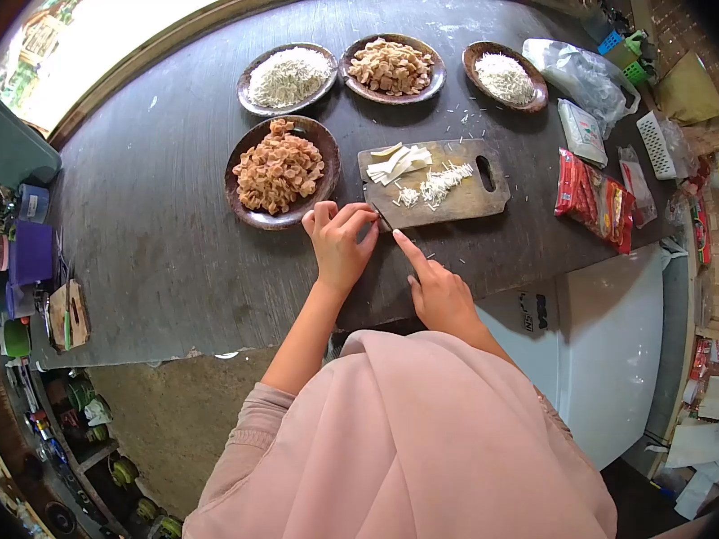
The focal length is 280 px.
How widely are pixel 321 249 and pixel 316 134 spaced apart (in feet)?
0.621

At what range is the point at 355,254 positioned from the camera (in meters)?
0.354

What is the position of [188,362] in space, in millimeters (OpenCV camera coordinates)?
(-1045, 555, 1381)

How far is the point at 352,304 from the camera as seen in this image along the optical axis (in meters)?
0.422

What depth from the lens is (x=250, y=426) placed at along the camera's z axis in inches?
10.78

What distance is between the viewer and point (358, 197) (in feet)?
1.362

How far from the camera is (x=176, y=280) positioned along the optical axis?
42.3 centimetres

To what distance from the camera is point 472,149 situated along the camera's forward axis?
0.396 meters

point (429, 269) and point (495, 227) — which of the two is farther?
point (495, 227)

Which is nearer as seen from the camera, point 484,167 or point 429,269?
point 429,269

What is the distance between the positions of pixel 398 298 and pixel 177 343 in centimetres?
41.3

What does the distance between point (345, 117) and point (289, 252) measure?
246 millimetres

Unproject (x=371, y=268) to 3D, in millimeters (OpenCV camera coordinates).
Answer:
(19, -2, 419)

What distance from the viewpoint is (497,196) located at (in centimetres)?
39.5

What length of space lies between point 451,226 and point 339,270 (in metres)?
0.194

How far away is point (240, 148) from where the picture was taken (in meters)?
0.393

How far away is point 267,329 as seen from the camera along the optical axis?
42.1 centimetres

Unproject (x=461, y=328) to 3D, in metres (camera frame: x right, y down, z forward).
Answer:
(0.122, 0.069, 0.307)

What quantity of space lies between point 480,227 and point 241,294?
40.5 cm

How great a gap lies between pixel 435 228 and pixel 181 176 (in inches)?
18.48
